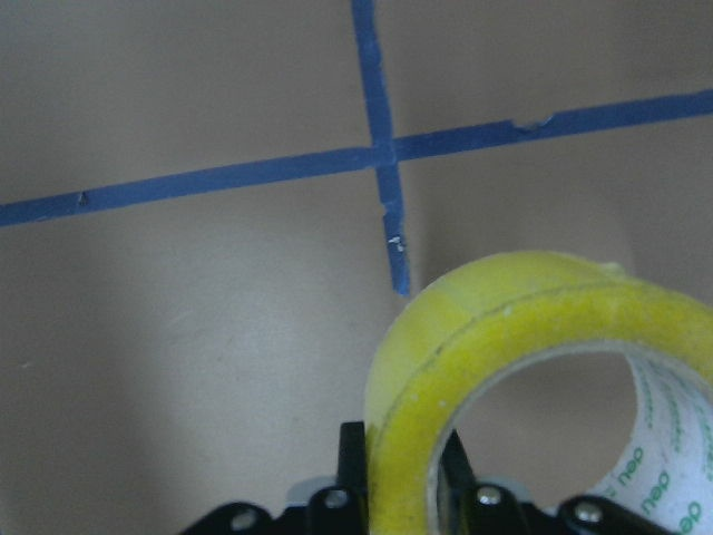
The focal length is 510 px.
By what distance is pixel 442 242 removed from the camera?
0.224 m

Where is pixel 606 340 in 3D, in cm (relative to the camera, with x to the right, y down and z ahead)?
(6.1, 1.9, 12.9)

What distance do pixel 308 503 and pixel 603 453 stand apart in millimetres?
181

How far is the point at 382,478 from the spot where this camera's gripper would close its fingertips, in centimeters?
2.6

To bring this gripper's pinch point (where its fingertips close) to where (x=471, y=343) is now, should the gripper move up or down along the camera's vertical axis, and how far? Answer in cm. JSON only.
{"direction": "up", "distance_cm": 4.0}

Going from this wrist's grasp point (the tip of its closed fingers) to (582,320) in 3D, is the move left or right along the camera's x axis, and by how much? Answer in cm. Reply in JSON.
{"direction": "right", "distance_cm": 4.4}

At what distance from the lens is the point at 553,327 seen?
12.8 centimetres

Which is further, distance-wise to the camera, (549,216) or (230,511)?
(549,216)

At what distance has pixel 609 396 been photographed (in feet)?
0.766

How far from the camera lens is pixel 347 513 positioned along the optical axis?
108 millimetres

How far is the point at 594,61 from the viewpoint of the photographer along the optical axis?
205 mm

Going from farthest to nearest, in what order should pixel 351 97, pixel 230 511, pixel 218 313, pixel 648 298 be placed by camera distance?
1. pixel 218 313
2. pixel 351 97
3. pixel 648 298
4. pixel 230 511

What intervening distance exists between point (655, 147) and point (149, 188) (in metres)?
0.215

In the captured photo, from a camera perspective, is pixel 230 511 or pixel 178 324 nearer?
pixel 230 511

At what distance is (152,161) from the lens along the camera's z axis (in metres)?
0.224

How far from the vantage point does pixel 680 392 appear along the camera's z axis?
0.163 metres

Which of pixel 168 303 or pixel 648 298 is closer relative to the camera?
pixel 648 298

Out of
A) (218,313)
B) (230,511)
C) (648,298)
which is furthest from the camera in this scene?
(218,313)

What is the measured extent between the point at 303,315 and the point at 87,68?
0.462ft

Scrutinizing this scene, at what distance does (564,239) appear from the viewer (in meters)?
0.220

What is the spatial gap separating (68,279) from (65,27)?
0.110 m

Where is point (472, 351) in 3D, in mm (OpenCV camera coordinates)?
(28, 22, 129)

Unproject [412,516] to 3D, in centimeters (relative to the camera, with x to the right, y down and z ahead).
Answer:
(1.3, 6.7, 13.6)

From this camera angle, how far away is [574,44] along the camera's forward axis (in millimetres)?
204

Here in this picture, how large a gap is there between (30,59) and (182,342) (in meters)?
0.139

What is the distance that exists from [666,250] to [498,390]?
3.71 inches

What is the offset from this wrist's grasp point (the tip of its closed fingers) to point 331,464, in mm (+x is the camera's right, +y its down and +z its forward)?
(-26, 37, 90)
